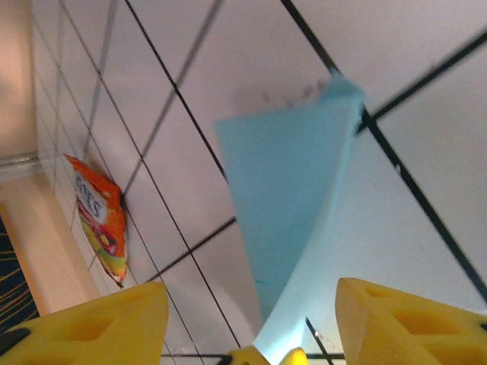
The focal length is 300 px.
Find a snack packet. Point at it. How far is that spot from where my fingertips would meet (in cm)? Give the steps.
Where the fingertips would meet: at (249, 296), depth ≈ 9.3 cm
Snack packet: at (102, 216), depth ≈ 35.3 cm
Ahead = object depth - fingertip depth = 35.3 - 9.3 = 26.0 cm
Right of the fingertips ≈ -16.8 cm
Down from the fingertips ≈ 0.2 cm
Total distance = √(ahead² + right² + down²) = √(26.0² + (-16.8)² + 0.2²) = 31.0 cm
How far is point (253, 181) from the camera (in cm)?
18.2
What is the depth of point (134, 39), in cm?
23.5
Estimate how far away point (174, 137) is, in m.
0.233
